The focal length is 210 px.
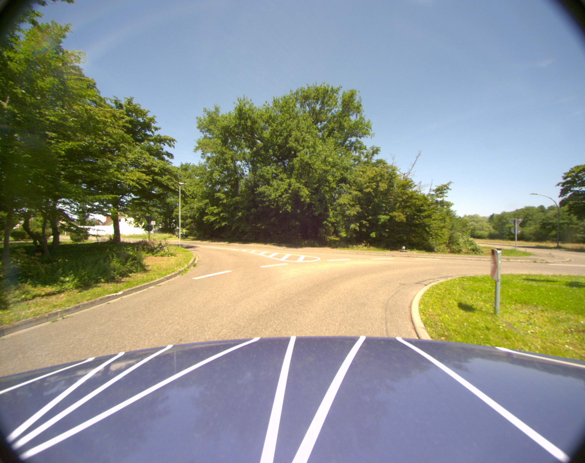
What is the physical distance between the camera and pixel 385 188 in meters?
16.7

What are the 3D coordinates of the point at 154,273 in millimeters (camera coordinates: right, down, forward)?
(-5189, 1478, 7667)

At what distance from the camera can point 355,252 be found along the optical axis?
56.5 feet

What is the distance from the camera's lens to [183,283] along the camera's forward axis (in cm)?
688

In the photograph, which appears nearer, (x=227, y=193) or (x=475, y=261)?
(x=475, y=261)

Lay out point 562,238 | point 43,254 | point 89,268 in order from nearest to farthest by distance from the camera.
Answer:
point 89,268 < point 43,254 < point 562,238

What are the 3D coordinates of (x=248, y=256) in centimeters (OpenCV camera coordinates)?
(-304, 153, 1385)

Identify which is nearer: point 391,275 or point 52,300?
point 52,300

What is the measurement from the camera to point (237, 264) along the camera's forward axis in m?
10.6

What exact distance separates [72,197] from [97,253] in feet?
19.8

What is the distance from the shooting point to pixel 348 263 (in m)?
11.2

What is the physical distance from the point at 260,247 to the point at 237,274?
1338cm

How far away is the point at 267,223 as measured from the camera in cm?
2390

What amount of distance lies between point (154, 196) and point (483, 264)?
23697 millimetres

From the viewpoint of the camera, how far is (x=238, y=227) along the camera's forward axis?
30669 mm

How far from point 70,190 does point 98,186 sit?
31.7 feet

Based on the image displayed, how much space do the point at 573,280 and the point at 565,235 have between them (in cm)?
9659

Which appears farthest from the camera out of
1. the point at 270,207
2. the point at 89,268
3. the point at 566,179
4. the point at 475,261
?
the point at 566,179

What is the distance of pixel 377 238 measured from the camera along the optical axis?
1909 centimetres

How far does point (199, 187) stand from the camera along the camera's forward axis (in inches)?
1039

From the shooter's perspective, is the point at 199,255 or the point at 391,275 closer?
the point at 391,275

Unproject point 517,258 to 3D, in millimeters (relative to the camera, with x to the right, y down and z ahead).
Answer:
(15735, 1709, 14416)

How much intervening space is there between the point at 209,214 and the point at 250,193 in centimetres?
650
